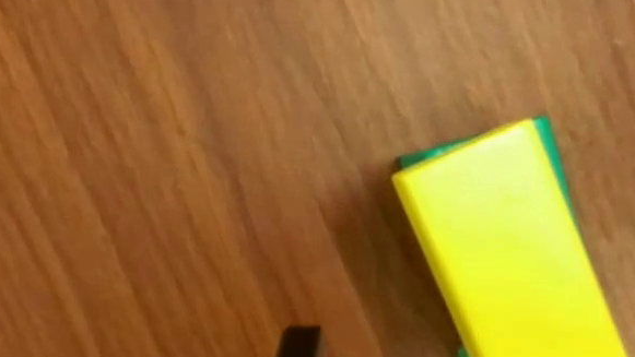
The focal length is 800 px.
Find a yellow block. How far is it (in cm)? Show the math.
Pixel: (482, 198)
Edges: (450, 311), (585, 253)
Span in the image = sqrt((585 - 450)**2 + (311 - 253)**2) = 147 px
Real span ~ 2.9 cm
Depth = focal length * real span / span in the image = 800 * 2.9 / 147 = 15.8 cm
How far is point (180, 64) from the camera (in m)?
0.185
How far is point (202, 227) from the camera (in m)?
0.189
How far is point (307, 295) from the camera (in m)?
0.194
